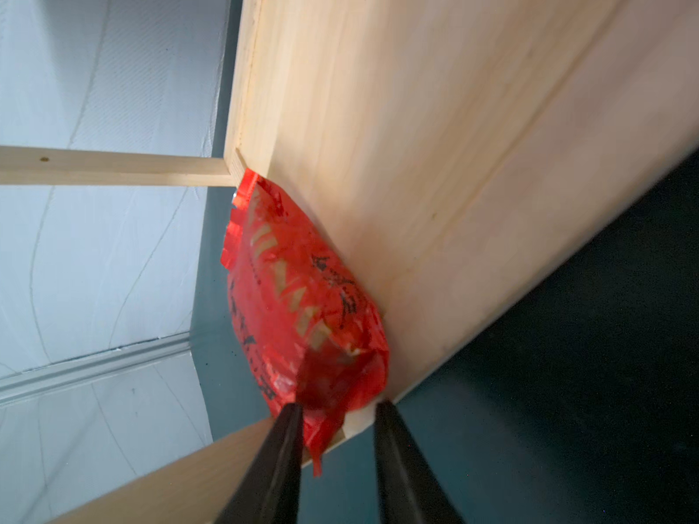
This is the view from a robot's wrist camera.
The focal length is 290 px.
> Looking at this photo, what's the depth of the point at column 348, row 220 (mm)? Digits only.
111
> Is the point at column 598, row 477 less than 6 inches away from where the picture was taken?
yes
